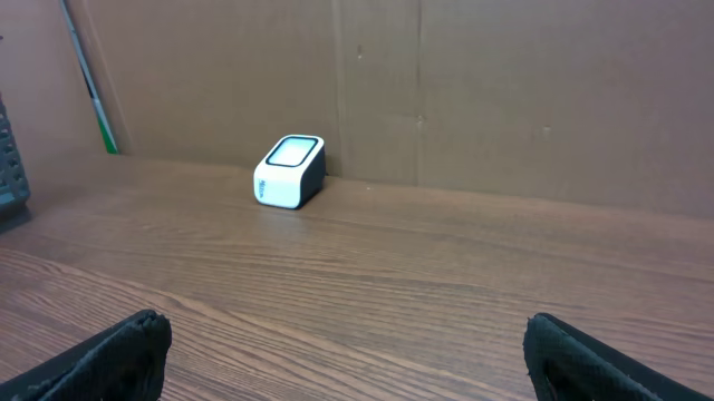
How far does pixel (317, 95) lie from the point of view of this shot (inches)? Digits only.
26.0
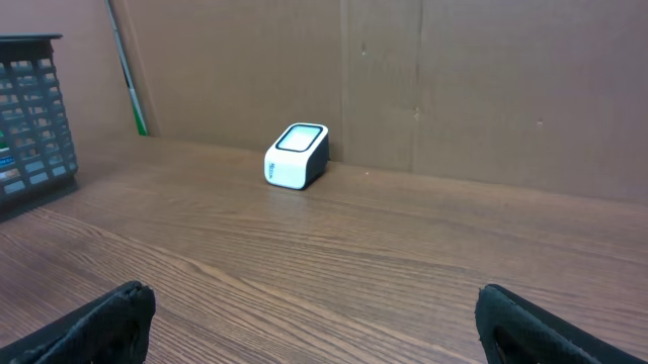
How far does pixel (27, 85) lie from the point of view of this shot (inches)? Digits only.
20.6
